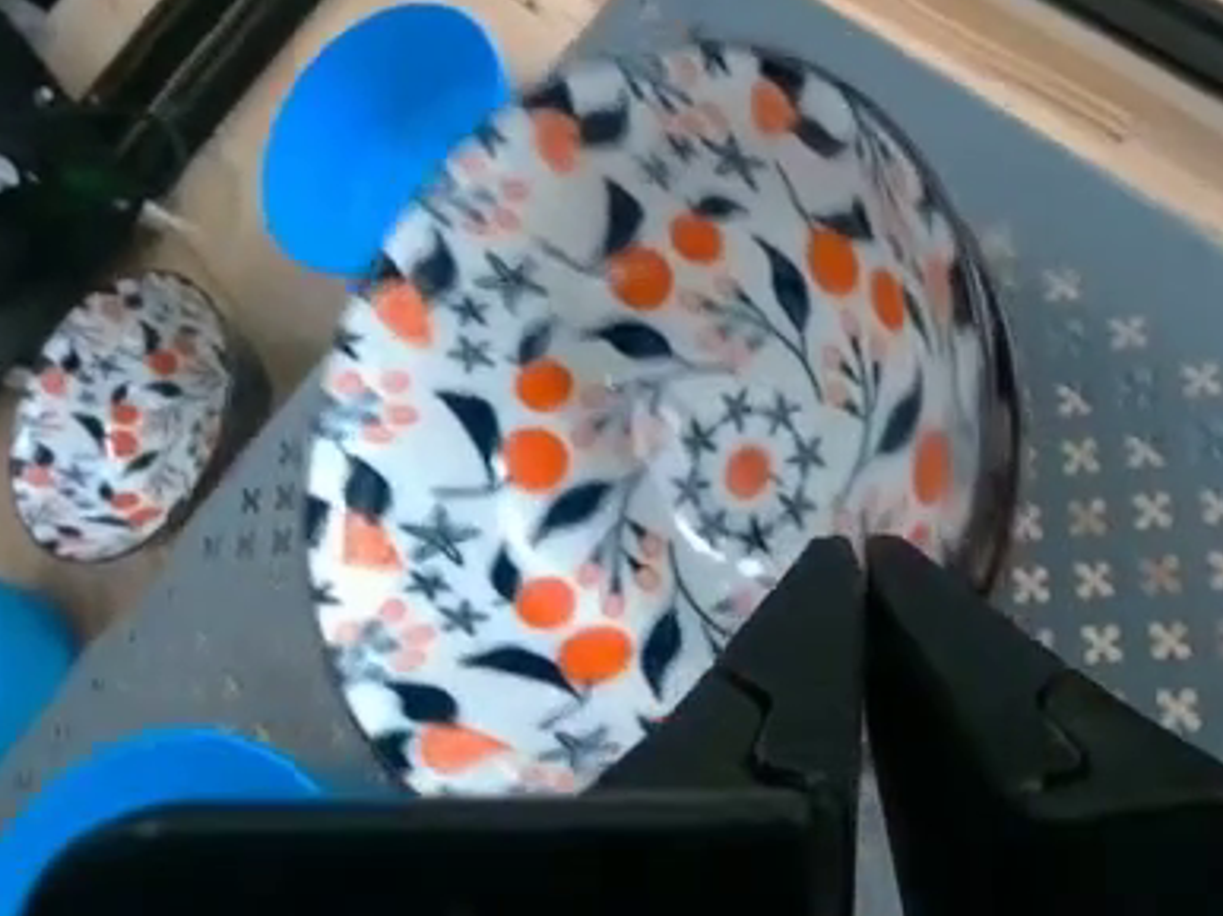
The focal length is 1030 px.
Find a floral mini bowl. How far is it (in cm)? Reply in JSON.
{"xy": [140, 404], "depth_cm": 45.8}
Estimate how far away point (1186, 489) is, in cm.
18.1
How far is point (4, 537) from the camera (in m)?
0.50
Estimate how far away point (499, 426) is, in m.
0.19
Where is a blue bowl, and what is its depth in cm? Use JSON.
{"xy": [403, 83], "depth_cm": 44.7}
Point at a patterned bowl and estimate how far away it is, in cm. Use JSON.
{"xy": [670, 372], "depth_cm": 19.7}
